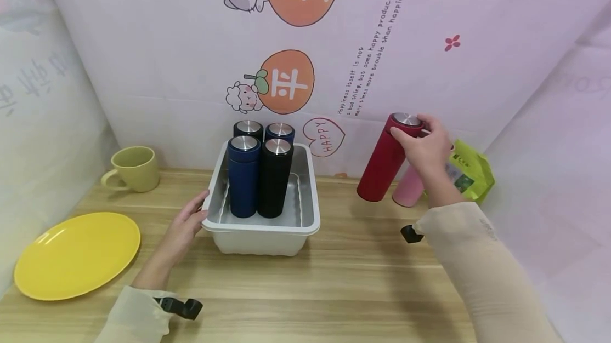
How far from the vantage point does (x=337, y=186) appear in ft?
2.441

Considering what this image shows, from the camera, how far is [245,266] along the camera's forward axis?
0.525 meters

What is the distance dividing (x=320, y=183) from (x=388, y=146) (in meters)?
0.262

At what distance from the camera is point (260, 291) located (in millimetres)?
484

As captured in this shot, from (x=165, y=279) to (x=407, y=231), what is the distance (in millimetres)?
399

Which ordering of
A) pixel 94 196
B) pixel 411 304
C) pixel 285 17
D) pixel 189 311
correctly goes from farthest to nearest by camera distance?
pixel 94 196 → pixel 411 304 → pixel 285 17 → pixel 189 311

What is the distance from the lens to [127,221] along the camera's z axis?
1.642 ft

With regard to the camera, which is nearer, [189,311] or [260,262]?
[189,311]

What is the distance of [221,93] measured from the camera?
1.891 feet

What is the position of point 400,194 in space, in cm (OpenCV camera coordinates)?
(26.0, 7.1, 74.2)

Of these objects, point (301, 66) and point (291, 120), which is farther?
point (291, 120)

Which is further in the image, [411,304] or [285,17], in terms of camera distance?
[411,304]

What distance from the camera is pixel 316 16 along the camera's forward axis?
1.550 feet

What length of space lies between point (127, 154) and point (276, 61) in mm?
410

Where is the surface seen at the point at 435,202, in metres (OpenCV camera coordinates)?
(0.198, 0.052, 0.416)

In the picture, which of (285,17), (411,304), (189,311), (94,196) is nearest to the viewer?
(189,311)

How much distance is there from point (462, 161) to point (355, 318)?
1.597ft

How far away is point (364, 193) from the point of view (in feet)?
2.008

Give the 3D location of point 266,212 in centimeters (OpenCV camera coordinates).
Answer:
(-9.5, 10.9, 62.7)

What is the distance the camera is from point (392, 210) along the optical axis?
721 millimetres

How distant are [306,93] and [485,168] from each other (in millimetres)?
450

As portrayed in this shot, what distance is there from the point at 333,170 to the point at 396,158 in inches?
11.09

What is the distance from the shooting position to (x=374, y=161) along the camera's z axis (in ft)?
1.839
